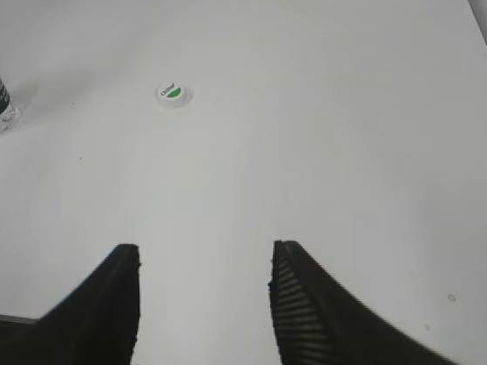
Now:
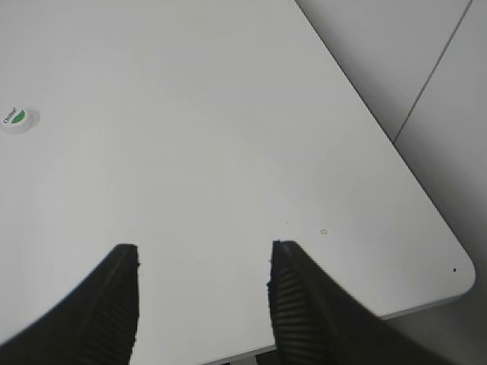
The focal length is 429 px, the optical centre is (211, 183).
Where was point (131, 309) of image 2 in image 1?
on the gripper
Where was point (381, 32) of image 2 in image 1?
out of view
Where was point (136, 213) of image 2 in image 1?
[254, 212]
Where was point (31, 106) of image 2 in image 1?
[185, 85]
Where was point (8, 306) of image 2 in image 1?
hidden
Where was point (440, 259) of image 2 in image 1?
out of view
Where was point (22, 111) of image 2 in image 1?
[179, 88]
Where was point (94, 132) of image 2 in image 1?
[235, 124]
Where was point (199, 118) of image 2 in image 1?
[343, 137]
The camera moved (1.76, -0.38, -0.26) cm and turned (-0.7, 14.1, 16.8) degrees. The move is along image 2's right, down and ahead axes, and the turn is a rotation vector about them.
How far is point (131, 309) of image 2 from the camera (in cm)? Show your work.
Match in image 1: it moves with the camera, so can't triangulate
Estimated depth ~ 10.9 cm
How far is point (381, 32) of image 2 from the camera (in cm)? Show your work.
Match in image 1: out of view, so can't triangulate
Estimated depth ~ 49.3 cm
